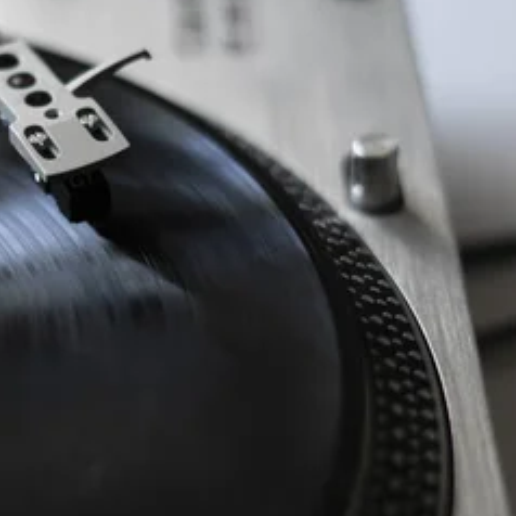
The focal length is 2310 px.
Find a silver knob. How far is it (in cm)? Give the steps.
Location: (373, 174)
Opposite edges: (369, 135), (378, 211)
Size in the image = sqrt((378 - 369)^2 + (211 - 135)^2) = 77 px
Actual size: about 2.0 cm
Distance = focal length * actual size / size in the image = 2310 * 2.0 / 77 = 60.0 cm
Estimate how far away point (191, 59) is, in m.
0.668
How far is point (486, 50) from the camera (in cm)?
77.2
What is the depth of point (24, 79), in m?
0.586
